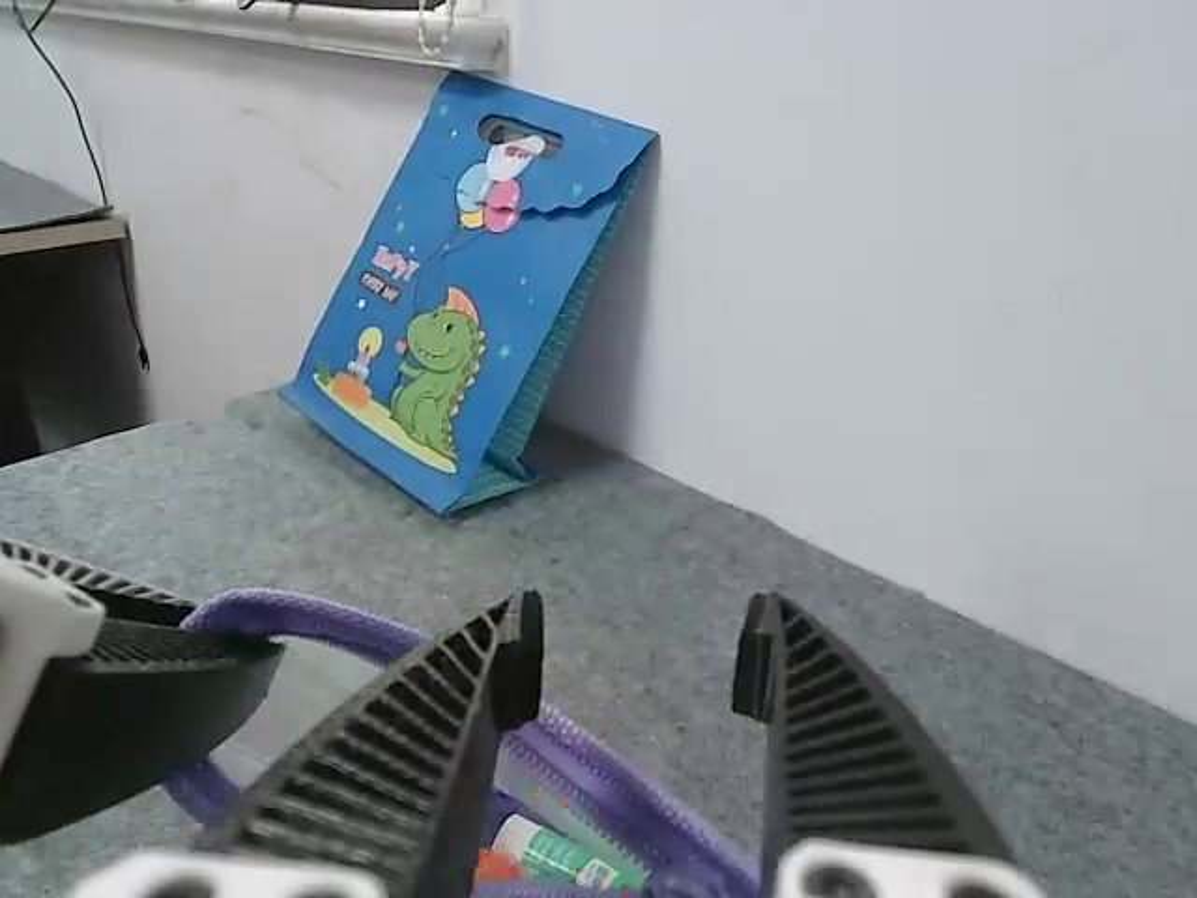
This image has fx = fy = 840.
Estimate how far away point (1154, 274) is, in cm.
37.2
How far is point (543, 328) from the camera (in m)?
0.51
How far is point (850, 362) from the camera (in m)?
0.48
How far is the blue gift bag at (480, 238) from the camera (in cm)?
56.2
